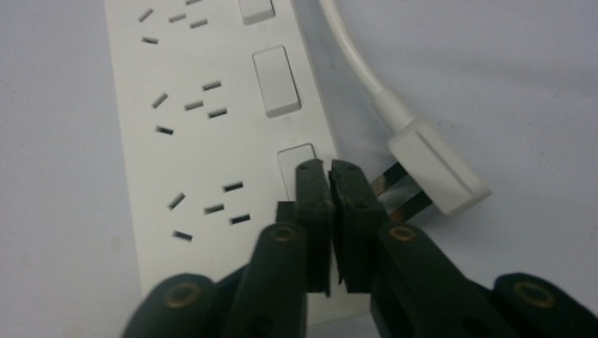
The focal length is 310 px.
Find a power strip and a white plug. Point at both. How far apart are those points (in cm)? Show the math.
Power strip: at (191, 141), depth ≈ 12.4 cm
White plug: at (439, 165), depth ≈ 10.1 cm
Offset across the image ≈ 9.1 cm
Depth offset = 12.4 − 10.1 = 2.3 cm
Distance = √(offset across the image² + depth offset²) = √(9.1² + 2.3²) = 9.4 cm
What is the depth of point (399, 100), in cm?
12.0
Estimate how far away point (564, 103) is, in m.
0.134
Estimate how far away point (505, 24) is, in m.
0.145
